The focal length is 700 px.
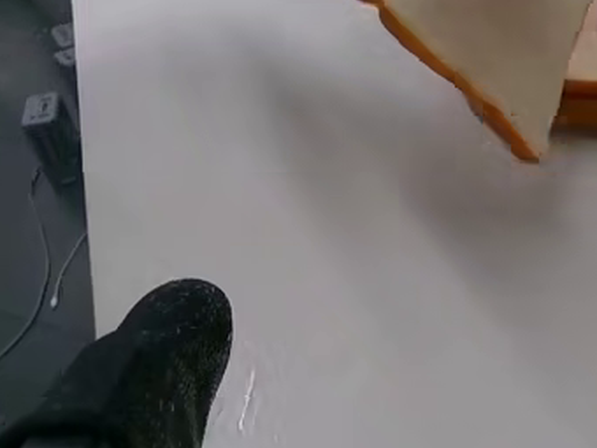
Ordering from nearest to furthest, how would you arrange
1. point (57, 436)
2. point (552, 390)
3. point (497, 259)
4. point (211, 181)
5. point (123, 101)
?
point (57, 436) → point (552, 390) → point (497, 259) → point (211, 181) → point (123, 101)

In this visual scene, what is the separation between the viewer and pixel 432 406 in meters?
0.260

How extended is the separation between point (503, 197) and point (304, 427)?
154 mm

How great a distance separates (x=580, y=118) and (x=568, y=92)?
0.017 metres

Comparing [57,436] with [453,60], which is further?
[453,60]

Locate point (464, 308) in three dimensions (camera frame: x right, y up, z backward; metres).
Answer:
(0.071, -0.037, -0.290)

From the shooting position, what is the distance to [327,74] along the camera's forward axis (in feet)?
1.450

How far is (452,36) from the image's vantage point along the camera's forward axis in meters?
0.288

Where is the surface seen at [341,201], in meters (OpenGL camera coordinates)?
(0.022, 0.011, -0.354)

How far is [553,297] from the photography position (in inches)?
11.27

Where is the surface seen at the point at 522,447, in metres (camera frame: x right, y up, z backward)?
(0.082, -0.082, -0.242)

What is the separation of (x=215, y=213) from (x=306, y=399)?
12.8 centimetres

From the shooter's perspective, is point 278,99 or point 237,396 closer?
point 237,396

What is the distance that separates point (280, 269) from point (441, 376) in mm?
96

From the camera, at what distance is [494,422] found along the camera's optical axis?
25.0cm

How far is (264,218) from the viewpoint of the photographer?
35.5 centimetres

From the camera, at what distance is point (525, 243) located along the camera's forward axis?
311 mm

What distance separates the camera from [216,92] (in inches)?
17.65

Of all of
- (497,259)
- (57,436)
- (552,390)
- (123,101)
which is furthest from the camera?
(123,101)

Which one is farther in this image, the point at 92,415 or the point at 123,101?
the point at 123,101

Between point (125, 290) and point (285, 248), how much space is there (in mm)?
77

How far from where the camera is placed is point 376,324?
0.960ft

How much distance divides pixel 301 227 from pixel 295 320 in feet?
0.192
